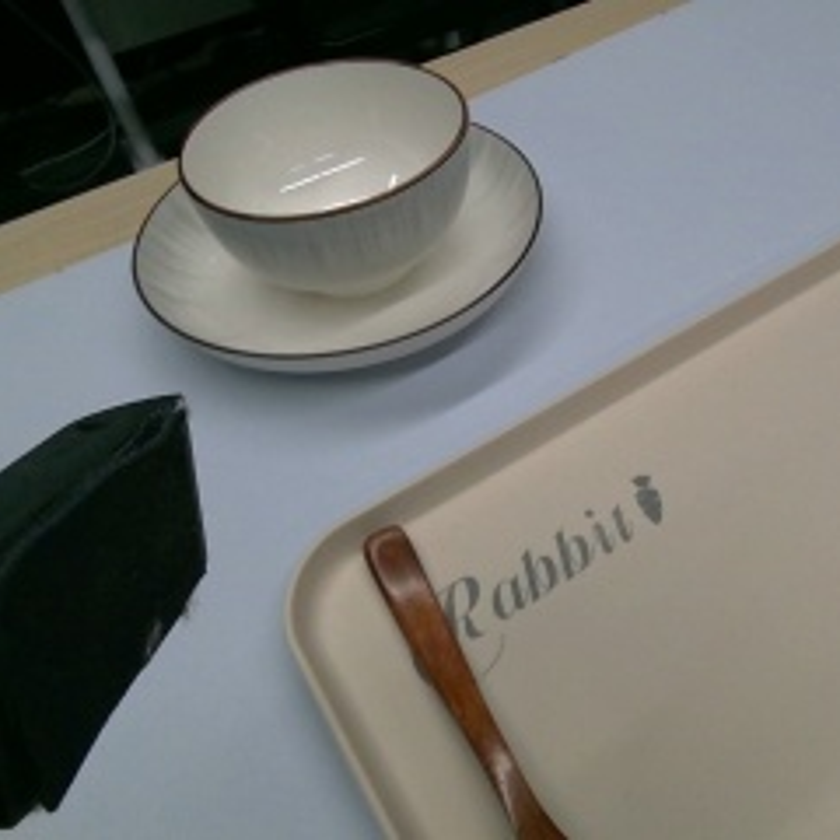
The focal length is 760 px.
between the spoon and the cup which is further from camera The cup lies farther out.
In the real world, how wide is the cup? Something like 4.4 in.
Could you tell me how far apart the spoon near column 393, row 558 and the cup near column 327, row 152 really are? 7.7 in or so.
